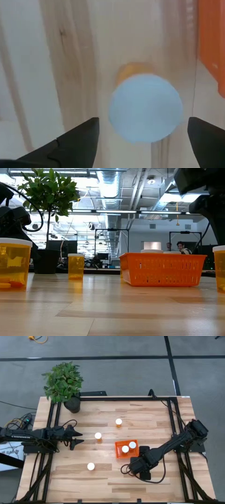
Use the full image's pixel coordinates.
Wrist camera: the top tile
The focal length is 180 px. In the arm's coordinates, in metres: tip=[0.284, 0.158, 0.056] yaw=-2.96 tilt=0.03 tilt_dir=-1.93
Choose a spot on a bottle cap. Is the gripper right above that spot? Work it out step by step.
Bottle cap: pixel (145, 107)
Going straight down, the gripper lands at: (144, 123)
Offset right in the picture: about 0.000 m
Offset up in the picture: about 0.011 m
Picture right, in the arm's axes = (cos(yaw), sin(yaw)) = (cos(-2.96), sin(-2.96)) = (-0.984, -0.181)
Picture up, in the arm's axes = (-sin(yaw), cos(yaw)) = (0.181, -0.984)
Move = offset right * picture right + offset up * picture up = 0.000 * (-0.984, -0.181) + 0.011 * (0.181, -0.984) = (0.002, -0.011) m
New position = tip + move = (0.284, 0.158) + (0.002, -0.011) = (0.286, 0.147) m
Distance to move = sqrt(0.002^2 + (-0.011)^2) = 0.011 m
Lined up (within 0.02 m)? 0.011 < 0.02, so yes
